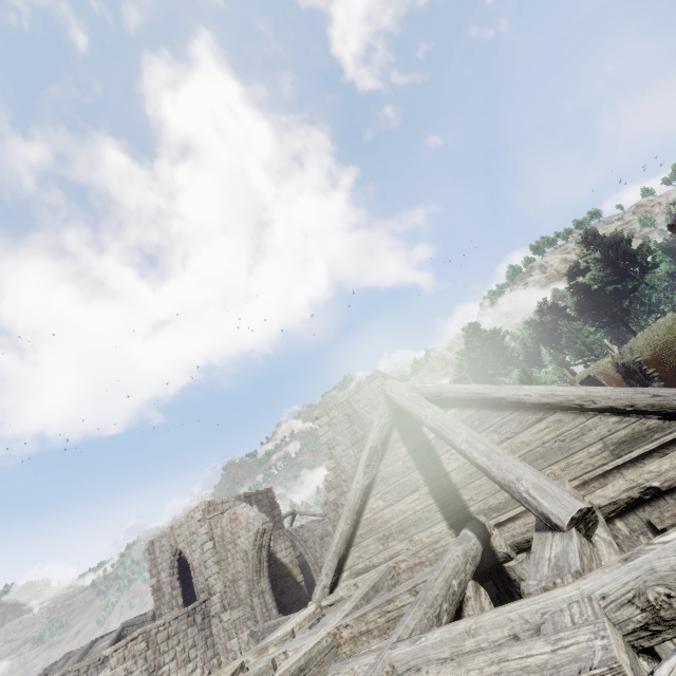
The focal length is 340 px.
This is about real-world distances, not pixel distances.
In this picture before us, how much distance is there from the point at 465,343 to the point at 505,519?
5642 cm

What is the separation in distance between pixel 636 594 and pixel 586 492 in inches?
181

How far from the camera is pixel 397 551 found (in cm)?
738

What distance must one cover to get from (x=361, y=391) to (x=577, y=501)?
13.3m

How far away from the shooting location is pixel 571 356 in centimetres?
4969

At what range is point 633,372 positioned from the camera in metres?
24.1

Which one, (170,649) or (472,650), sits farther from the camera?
(170,649)

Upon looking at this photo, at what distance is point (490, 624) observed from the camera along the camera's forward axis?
2.58m

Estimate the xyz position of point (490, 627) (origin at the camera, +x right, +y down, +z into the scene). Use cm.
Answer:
(116, 220, 256)

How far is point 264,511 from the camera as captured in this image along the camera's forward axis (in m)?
22.9

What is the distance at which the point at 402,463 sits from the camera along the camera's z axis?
7656mm

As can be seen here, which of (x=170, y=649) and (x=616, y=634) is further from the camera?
(x=170, y=649)

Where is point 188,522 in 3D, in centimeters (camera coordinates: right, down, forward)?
(-886, 1092, 2003)

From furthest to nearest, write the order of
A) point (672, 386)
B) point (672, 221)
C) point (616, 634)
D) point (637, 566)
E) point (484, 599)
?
1. point (672, 386)
2. point (672, 221)
3. point (484, 599)
4. point (637, 566)
5. point (616, 634)

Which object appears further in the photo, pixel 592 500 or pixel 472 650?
pixel 592 500

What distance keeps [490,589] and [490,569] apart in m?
0.32

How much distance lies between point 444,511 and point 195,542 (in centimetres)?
1805

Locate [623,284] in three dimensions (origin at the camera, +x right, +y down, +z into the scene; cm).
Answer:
(3112, -581, 3681)

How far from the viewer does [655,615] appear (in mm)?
2074

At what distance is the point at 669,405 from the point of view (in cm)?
539

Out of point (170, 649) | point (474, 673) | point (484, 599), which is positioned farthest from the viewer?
point (170, 649)

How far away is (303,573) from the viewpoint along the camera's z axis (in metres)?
28.4

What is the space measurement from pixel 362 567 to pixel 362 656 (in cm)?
512
